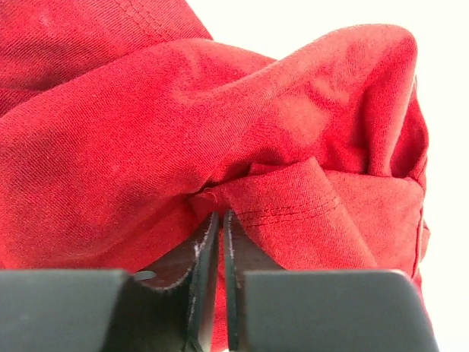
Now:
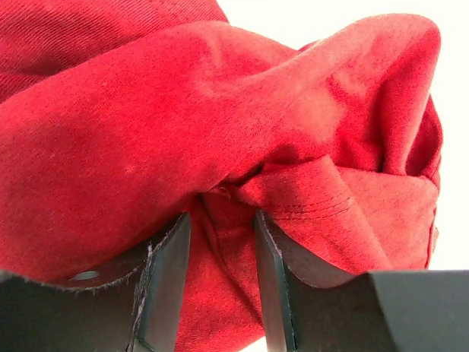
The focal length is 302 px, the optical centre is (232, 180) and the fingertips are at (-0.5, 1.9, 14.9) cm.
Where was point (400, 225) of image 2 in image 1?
[385, 225]
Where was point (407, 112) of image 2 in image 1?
[388, 117]
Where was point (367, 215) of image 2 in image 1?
[352, 215]
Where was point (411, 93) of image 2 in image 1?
[391, 98]
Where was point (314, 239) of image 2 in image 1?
[304, 239]
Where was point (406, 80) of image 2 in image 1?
[386, 86]
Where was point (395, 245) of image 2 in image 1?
[381, 245]
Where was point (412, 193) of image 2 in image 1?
[396, 194]
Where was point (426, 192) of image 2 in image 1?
[411, 193]
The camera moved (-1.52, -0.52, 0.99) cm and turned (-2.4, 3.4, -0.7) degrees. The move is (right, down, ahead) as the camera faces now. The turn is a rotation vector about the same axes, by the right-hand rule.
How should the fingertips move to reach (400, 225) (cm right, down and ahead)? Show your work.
Same point in image 1: (385, 225)
Lens distortion: small
Without the rotation = (385, 225) rotated by (2.4, -3.4, 0.7) degrees = (362, 213)
Disparity in x = 362 − 400 = -38 px
Pixels from centre = 362 − 232 = 130 px
Depth = (focal length × move right − pixels from centre × move ahead) ÷ disparity = (302 × (-1.52) − 130 × 0.99) ÷ (-38) = (-459.04 − 128.7) ÷ (-38) = -587.74 ÷ (-38) = 15.5 cm
Right of the camera = (x − centre x) × depth ÷ focal length = (400 − 232) × 15.5 ÷ 302 = 8.6 cm
Down from the camera = (y − centre y) × depth ÷ focal length = (225 − 180) × 15.5 ÷ 302 = 2.3 cm
From the fingertips = (right, down, depth) − fingertips = (8.6, 2.3, 15.5) − (-0.5, 1.9, 14.9) = (9.1, 0.4, 0.6) cm
If I closed now, would that point be between the fingertips? no
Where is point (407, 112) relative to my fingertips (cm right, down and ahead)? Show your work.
Same point in image 1: (388, 117)
Lens distortion: small
Without the rotation = (388, 117) rotated by (2.4, -3.4, 0.7) degrees = (368, 107)
Disparity in x = 368 − 407 = -39 px
Pixels from centre = 368 − 232 = 136 px
Depth = (focal length × move right − pixels from centre × move ahead) ÷ disparity = (302 × (-1.52) − 136 × 0.99) ÷ (-39) = (-459.04 − 134.64) ÷ (-39) = -593.68 ÷ (-39) = 15.2 cm
Right of the camera = (x − centre x) × depth ÷ focal length = (407 − 232) × 15.2 ÷ 302 = 8.8 cm
Down from the camera = (y − centre y) × depth ÷ focal length = (112 − 180) × 15.2 ÷ 302 = -3.4 cm
From the fingertips = (right, down, depth) − fingertips = (8.8, -3.4, 15.2) − (-0.5, 1.9, 14.9) = (9.3, -5.3, 0.3) cm
If I closed now, would that point be between the fingertips? no
